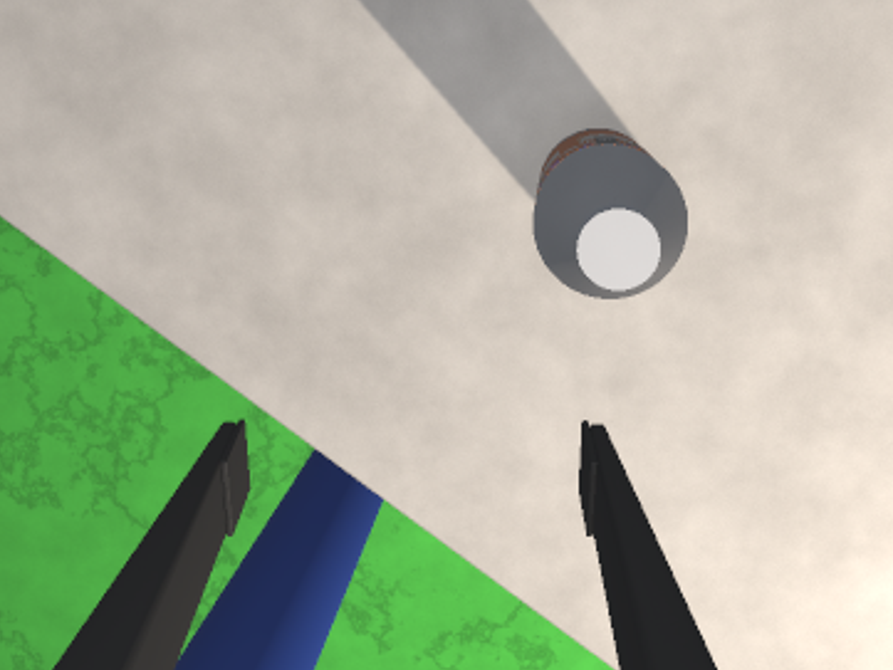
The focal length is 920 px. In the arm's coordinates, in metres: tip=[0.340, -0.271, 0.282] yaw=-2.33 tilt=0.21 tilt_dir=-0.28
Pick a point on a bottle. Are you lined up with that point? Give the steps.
Bottle: at (609, 231)
Going straight down, the gripper lands at: (509, 202)
Error right in the picture ≈ 0.046 m
Error up in the picture ≈ 0.017 m (measured in the arm's xy plane; from this camera angle, the point appears below the landing spot)
Picture right, in the arm's axes = (cos(yaw), sin(yaw)) = (cos(-2.33), sin(-2.33)) = (-0.688, -0.725)
Picture up, in the arm's axes = (-sin(yaw), cos(yaw)) = (0.725, -0.688)
Move = error right × picture right + error up × picture up = 0.046 × (-0.688, -0.725) + 0.017 × (0.725, -0.688) = (-0.019, -0.045) m
New position = tip + move = (0.340, -0.271) + (-0.019, -0.045) = (0.321, -0.316) m
Length of the move = √((-0.019)² + (-0.045)²) = 0.049 m
Lined up (within 0.02 m)? 0.049 ≥ 0.02, so no
